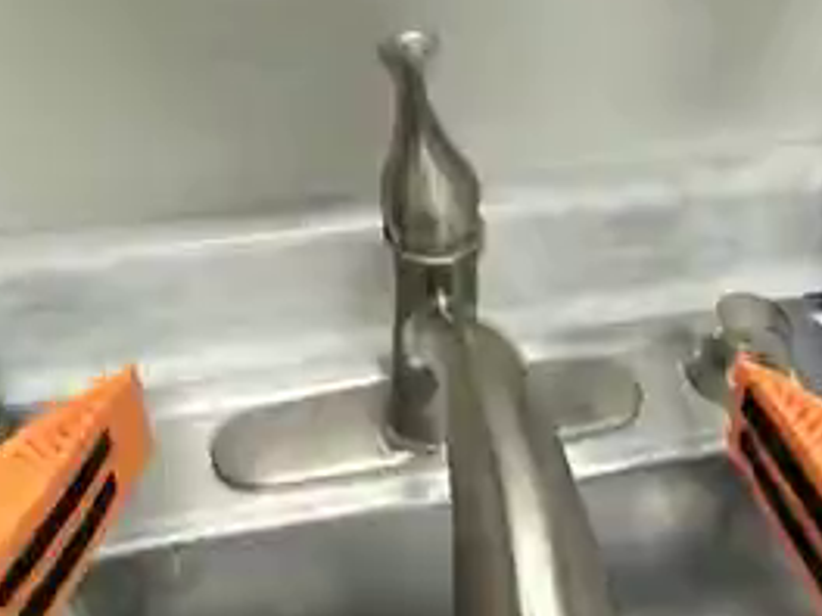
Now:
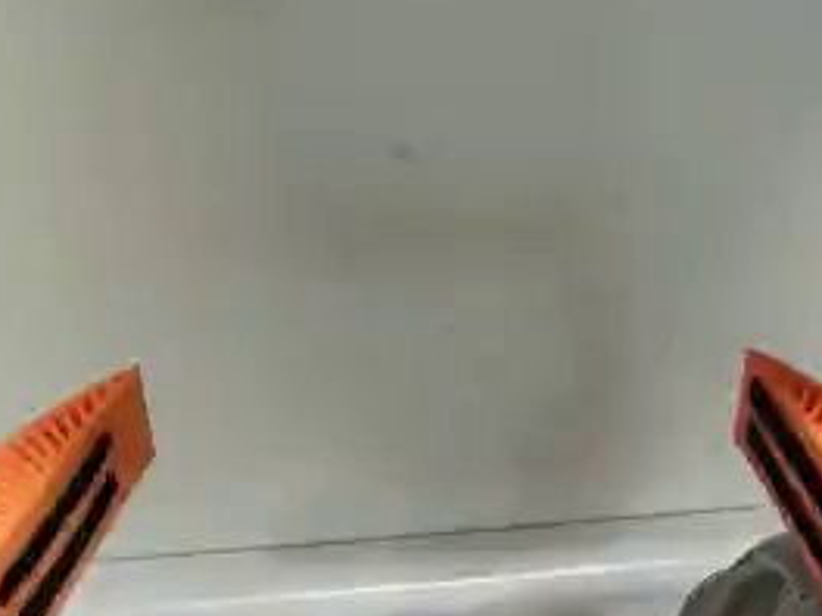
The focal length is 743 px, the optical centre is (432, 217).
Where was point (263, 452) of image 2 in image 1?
[106, 129]
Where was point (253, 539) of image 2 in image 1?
[114, 213]
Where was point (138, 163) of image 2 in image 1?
out of view
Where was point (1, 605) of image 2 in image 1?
on the gripper
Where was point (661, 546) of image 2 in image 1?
hidden
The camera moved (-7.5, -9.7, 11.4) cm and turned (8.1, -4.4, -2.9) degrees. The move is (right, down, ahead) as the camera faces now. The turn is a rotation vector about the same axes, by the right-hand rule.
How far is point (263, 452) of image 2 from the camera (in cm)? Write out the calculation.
Same point in image 1: (106, 129)
Lens distortion: small
Without the rotation = (106, 129) rotated by (-8.1, 4.4, 2.9) degrees = (176, 221)
Shift in y = 221 - 452 = -231 px
Pixels from centre = 221 - 217 = 4 px
Depth = (focal length * move down - pixels from centre * move ahead) / shift = (743 * (-9.7) - 4 * 11.4) / (-231) = (-7207.1 - 45.6) / (-231) = -7252.7 / (-231) = 31.4 cm
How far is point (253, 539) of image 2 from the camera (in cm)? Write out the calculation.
Same point in image 1: (114, 213)
Lens distortion: small
Without the rotation = (114, 213) rotated by (-8.1, 4.4, 2.9) degrees = (175, 303)
Shift in y = 303 - 539 = -236 px
Pixels from centre = 303 - 217 = 86 px
Depth = (focal length * move down - pixels from centre * move ahead) / shift = (743 * (-9.7) - 86 * 11.4) / (-236) = (-7207.1 - 980.4) / (-236) = -8187.5 / (-236) = 34.7 cm
